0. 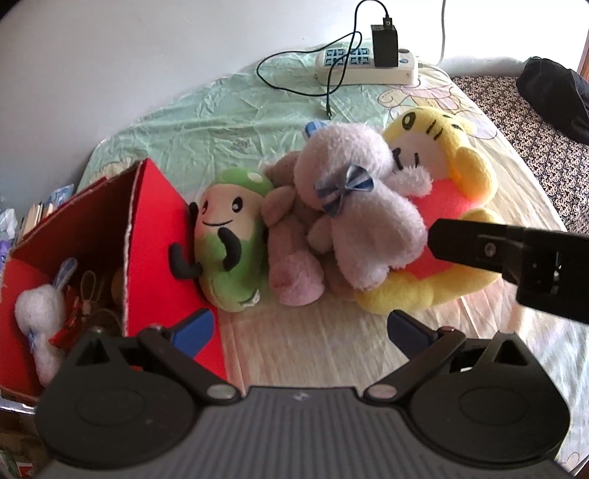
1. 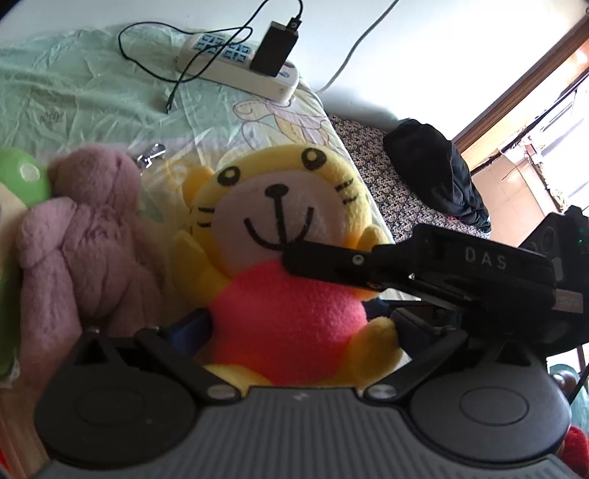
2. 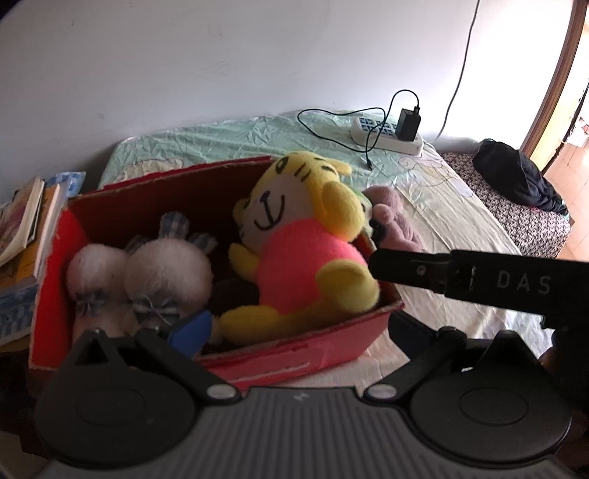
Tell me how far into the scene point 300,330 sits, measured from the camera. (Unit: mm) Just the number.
193

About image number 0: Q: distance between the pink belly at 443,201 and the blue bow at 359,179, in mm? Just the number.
68

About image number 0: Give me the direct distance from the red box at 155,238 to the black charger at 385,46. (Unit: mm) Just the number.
388

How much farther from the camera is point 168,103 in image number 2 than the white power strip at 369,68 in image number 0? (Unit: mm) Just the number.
160

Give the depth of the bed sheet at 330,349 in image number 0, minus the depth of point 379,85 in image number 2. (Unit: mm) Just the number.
-421

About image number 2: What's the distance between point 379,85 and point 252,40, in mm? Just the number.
367

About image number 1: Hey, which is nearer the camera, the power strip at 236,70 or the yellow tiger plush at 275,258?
yellow tiger plush

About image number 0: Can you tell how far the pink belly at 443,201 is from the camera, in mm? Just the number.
186

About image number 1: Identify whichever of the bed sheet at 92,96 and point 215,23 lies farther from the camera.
point 215,23

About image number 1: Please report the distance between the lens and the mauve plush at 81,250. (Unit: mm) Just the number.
101

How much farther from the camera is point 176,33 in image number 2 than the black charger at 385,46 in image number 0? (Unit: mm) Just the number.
86

